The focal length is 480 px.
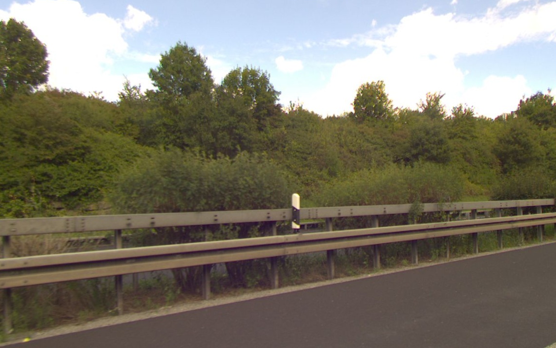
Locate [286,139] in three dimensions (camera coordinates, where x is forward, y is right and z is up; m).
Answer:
(42.56, 0.81, 2.94)

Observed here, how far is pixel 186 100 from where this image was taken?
3775 cm

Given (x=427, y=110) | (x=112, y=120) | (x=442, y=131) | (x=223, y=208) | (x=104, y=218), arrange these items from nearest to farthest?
1. (x=104, y=218)
2. (x=223, y=208)
3. (x=112, y=120)
4. (x=442, y=131)
5. (x=427, y=110)

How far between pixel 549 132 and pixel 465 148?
18.2 metres

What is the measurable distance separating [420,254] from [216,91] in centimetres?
2729

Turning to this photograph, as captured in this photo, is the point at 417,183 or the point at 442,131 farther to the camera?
the point at 442,131

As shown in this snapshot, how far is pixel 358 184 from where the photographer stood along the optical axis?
9.94 meters

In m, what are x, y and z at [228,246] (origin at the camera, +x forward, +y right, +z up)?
(7.00, -0.71, -1.00)

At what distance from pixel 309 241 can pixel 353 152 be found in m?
39.7

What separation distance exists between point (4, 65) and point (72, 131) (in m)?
7.10

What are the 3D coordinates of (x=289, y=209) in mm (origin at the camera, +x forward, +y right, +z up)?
(8081, 187, -579)

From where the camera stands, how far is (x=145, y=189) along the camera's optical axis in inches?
268

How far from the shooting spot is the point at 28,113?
27984 mm

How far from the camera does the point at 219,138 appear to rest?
3493 cm

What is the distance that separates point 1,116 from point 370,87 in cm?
3556

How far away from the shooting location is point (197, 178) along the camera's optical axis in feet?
23.3

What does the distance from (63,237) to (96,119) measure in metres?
31.8

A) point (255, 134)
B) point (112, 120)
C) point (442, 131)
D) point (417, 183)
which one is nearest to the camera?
point (417, 183)

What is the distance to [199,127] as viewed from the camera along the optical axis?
111ft

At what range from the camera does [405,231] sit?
975cm

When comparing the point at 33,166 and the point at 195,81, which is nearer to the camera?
the point at 33,166

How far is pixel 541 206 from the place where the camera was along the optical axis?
49.3 feet

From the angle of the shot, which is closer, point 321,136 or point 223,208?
point 223,208
